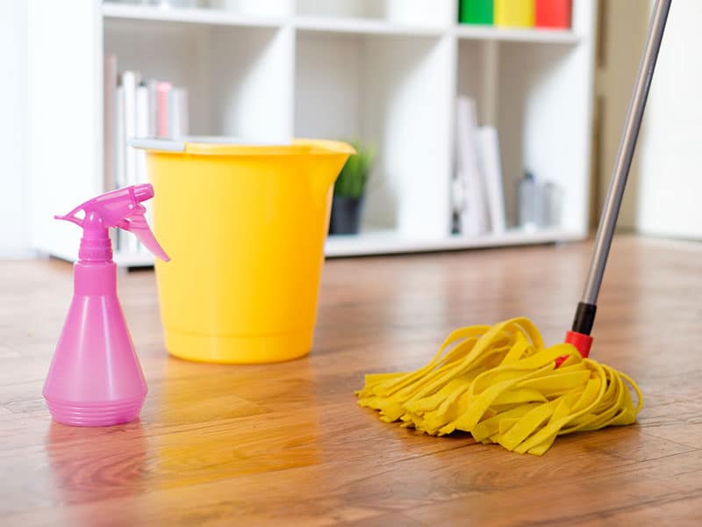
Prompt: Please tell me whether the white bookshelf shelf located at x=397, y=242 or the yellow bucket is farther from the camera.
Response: It's the white bookshelf shelf.

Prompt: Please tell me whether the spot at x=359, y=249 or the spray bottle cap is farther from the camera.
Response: It's the spot at x=359, y=249.

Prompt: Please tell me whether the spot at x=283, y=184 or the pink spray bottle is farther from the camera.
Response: It's the spot at x=283, y=184.

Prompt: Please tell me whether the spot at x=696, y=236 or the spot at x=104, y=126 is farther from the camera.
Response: It's the spot at x=696, y=236.

